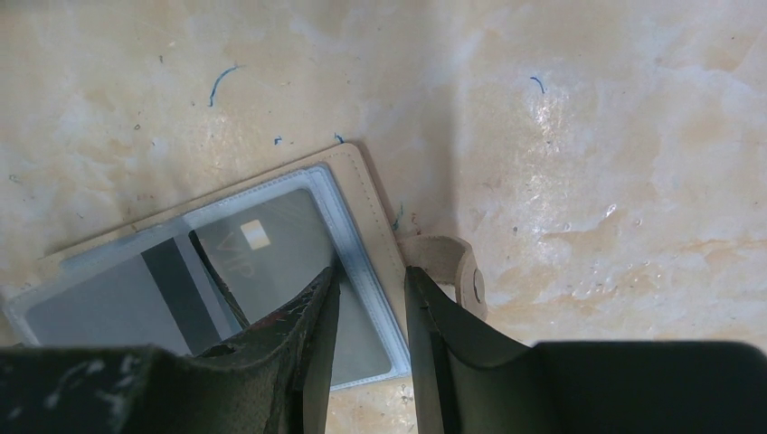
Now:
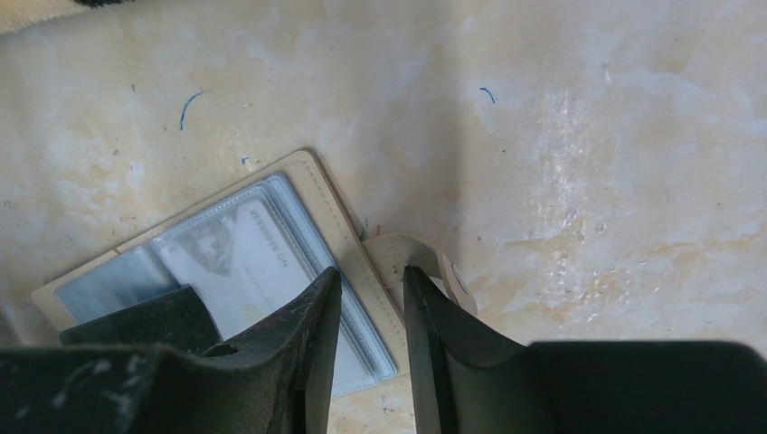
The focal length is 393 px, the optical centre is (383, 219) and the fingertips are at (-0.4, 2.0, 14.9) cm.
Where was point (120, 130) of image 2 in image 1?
[144, 103]
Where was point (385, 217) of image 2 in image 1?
[422, 205]
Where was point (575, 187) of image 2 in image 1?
[617, 181]
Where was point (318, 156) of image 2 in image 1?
[360, 144]
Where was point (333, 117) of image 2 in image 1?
[375, 100]
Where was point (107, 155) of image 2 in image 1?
[127, 130]
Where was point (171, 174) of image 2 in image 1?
[197, 152]
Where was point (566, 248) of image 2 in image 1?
[602, 241]
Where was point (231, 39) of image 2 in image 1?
[273, 12]
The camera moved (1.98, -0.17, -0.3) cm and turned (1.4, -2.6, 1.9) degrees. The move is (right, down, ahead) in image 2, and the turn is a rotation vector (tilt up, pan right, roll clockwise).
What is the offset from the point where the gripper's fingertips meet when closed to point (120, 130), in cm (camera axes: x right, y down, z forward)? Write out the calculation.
In image 1: (144, 103)
Lens distortion: small
Corrected for the turn = (144, 103) rotated by (-1.4, 2.6, -1.9) degrees = (166, 124)
Parallax in x = 166 - 120 = 46 px
Pixels from centre = 166 - 383 = -217 px
Depth = (focal length · move right - pixels from centre · move ahead) / parallax = (393 · 1.98 - (-217) · (-0.3)) / 46 = (778.14 - 65.1) / 46 = 713.04 / 46 = 15.5 cm
Right of the camera ≈ -10.5 cm
Down from the camera ≈ -3.6 cm
From the fingertips = (right, down, depth) - fingertips = (-10.5, -3.6, 15.5) - (-0.4, 2.0, 14.9) = (-10.1, -5.6, 0.6) cm
Between the fingers? no
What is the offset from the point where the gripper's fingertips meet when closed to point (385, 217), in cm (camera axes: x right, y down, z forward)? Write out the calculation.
In image 1: (422, 205)
Lens distortion: small
Corrected for the turn = (422, 205) rotated by (-1.4, 2.6, -1.9) degrees = (440, 213)
Parallax in x = 440 - 385 = 55 px
Pixels from centre = 440 - 383 = 57 px
Depth = (focal length · move right - pixels from centre · move ahead) / parallax = (393 · 1.98 - 57 · (-0.3)) / 55 = (778.14 - (-17.1)) / 55 = 795.24 / 55 = 14.5 cm
Right of the camera = (x - centre x) · depth / focal length = (385 - 383) · 14.5 / 393 = 0.1 cm
Down from the camera = (y - centre y) · depth / focal length = (217 - 219) · 14.5 / 393 = -0.1 cm
From the fingertips = (right, down, depth) - fingertips = (0.1, -0.1, 14.5) - (-0.4, 2.0, 14.9) = (0.5, -2.1, -0.4) cm
Between the fingers? maybe
